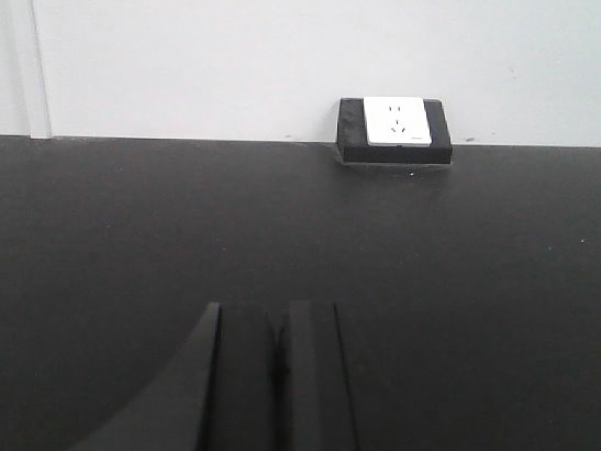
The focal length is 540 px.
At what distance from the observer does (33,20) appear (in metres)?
0.705

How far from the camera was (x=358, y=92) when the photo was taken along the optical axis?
782mm

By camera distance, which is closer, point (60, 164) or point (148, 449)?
point (148, 449)

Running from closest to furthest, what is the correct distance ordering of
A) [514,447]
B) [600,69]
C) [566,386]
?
[514,447]
[566,386]
[600,69]

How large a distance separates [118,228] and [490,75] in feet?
1.835

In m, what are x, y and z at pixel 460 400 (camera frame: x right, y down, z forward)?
(0.100, 0.109, 0.350)

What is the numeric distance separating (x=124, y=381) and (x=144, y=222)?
23.1 cm

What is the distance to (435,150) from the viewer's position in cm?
73.2

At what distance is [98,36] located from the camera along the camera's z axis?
2.374ft

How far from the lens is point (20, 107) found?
0.761 m

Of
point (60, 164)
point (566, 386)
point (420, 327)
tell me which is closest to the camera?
point (566, 386)

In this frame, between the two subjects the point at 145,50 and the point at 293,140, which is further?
the point at 293,140

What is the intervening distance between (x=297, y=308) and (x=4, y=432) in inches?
10.84

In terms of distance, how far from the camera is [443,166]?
0.738 metres

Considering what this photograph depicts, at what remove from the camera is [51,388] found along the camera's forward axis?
34.0cm

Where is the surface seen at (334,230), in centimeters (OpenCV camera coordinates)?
(3.4, 0.5, 55.3)

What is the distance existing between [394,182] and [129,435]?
62.7cm

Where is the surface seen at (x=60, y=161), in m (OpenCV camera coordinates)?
(-0.315, -0.084, 0.700)

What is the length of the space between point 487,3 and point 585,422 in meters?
0.582

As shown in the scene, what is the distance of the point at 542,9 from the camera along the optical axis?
744mm

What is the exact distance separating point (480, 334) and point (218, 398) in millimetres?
359

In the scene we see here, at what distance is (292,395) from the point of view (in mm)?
89
